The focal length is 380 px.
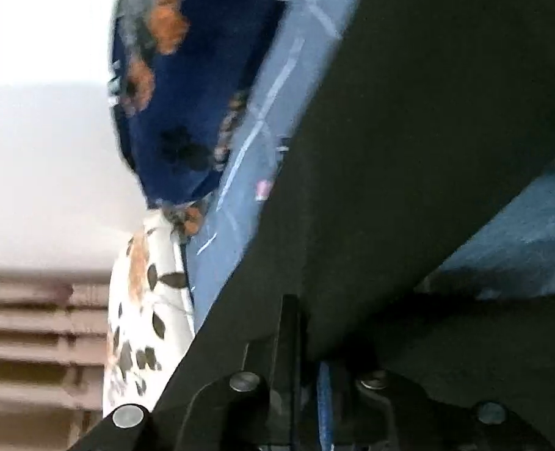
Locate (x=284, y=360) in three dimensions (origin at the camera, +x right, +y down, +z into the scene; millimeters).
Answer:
(2, 35, 91)

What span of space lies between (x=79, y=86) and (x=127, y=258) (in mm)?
560

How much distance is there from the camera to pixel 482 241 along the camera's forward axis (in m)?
0.14

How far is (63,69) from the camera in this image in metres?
0.49

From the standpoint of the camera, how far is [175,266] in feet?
2.52

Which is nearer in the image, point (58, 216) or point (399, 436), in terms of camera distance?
point (399, 436)

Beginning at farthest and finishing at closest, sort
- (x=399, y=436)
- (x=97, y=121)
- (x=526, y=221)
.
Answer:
(x=97, y=121) > (x=526, y=221) > (x=399, y=436)

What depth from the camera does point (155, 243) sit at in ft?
2.65

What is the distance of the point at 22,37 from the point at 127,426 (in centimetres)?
59.2

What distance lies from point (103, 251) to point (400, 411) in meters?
1.08

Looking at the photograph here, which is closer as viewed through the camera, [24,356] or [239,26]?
[239,26]

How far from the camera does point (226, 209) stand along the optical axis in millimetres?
484

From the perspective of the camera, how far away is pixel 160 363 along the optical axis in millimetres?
725

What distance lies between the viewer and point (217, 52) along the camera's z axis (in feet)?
1.07

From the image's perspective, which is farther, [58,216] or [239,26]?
[58,216]

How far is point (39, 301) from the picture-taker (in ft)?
3.36

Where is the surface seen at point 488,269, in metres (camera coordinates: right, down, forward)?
(0.084, 0.018, 0.132)

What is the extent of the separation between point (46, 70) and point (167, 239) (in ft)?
1.45

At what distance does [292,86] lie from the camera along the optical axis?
29.9 cm

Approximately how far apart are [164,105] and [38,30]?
0.28 meters

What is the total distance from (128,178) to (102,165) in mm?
69

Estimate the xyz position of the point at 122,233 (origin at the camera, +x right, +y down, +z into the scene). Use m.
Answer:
(-0.416, 0.024, 0.947)

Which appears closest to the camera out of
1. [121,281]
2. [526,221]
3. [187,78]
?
[526,221]
